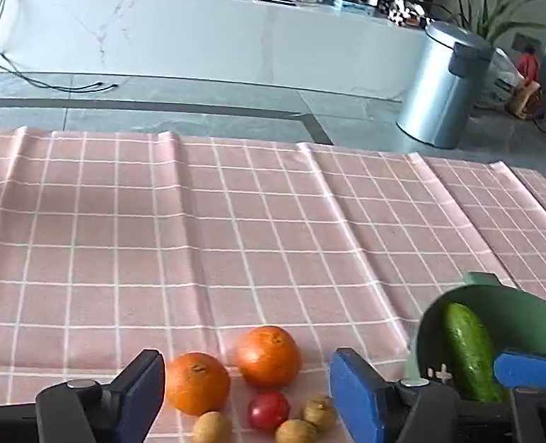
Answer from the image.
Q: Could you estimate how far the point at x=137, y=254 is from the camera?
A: about 44 centimetres
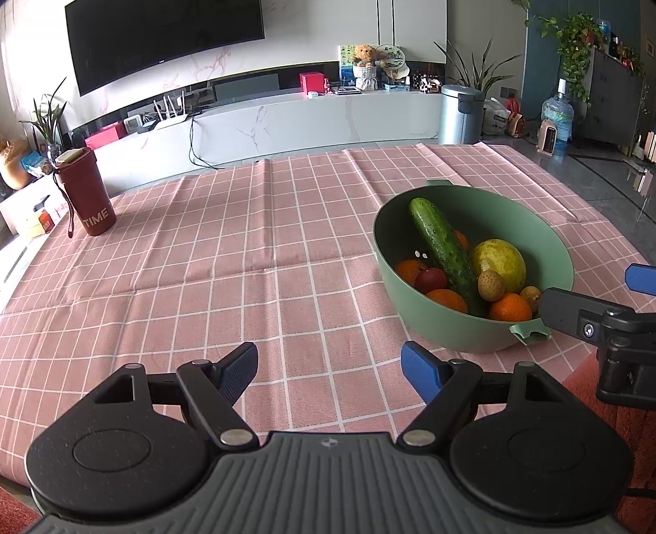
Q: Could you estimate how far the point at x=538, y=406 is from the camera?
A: about 6 centimetres
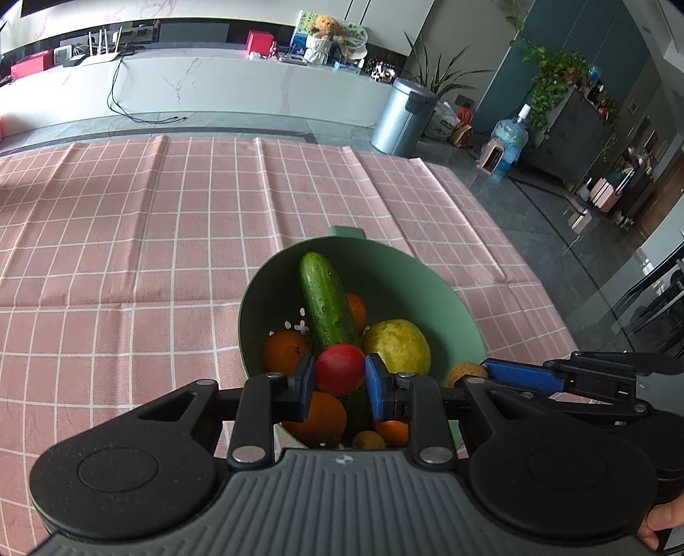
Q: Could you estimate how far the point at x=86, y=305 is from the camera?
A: about 23 centimetres
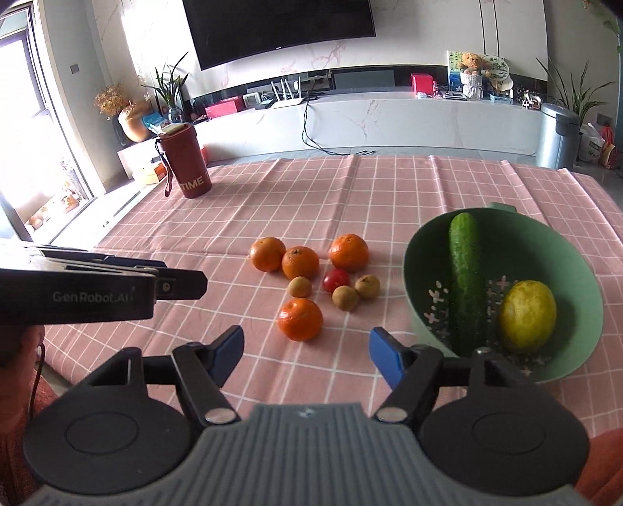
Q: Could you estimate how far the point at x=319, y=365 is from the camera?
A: about 26 centimetres
